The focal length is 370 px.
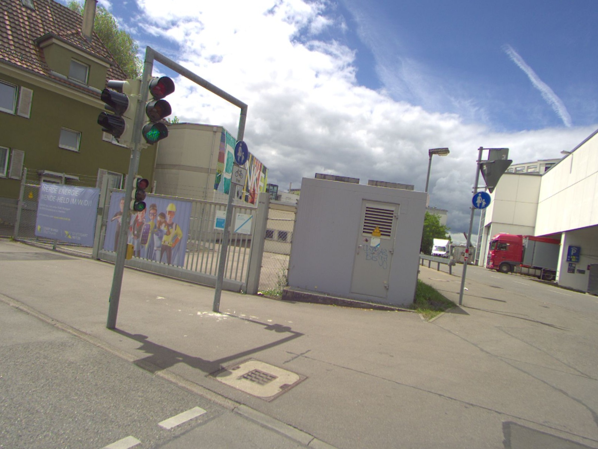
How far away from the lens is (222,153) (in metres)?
36.1

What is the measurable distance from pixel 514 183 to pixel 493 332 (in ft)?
143

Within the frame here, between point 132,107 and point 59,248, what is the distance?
8.76 m

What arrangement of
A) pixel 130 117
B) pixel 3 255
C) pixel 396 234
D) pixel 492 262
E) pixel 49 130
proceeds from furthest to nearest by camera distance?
pixel 492 262
pixel 49 130
pixel 3 255
pixel 396 234
pixel 130 117

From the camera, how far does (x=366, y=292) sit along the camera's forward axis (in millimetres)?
8760

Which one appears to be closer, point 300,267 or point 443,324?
point 443,324

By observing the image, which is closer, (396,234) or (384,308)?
(384,308)

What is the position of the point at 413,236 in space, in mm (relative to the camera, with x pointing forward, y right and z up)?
(8675, 2678, -275)

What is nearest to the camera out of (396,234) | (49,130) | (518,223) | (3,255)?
(396,234)

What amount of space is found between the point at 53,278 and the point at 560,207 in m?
39.6

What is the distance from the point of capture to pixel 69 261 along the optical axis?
9730 millimetres

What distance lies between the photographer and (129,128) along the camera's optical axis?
15.2 feet

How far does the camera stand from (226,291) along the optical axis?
8794mm

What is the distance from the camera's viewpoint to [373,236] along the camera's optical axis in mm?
8800

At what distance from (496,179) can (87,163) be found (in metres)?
19.0

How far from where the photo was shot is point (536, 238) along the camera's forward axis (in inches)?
1429

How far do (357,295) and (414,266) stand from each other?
1493mm

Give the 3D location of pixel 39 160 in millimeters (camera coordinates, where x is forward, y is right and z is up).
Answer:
(17420, -12338, 2904)

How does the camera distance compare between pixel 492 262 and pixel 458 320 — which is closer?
pixel 458 320

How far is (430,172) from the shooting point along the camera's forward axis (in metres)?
11.7

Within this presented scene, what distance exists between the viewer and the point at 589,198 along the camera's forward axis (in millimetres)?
27356

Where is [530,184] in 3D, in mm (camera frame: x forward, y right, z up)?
(43238, 26816, 4419)

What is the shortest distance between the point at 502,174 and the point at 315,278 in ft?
15.9
